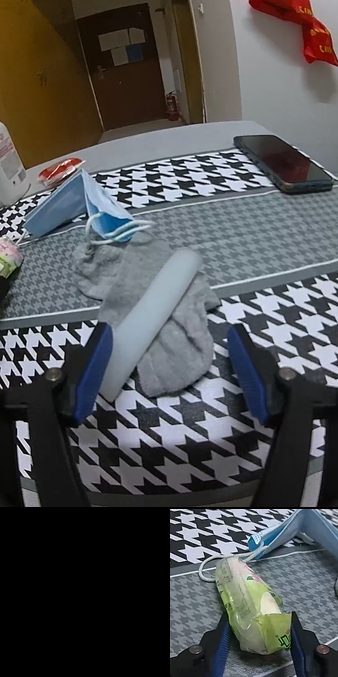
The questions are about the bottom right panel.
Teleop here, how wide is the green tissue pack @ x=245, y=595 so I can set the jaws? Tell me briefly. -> Approximately 3.6 cm.
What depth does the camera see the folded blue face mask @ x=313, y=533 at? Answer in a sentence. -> The folded blue face mask @ x=313, y=533 sits about 19.1 cm away.
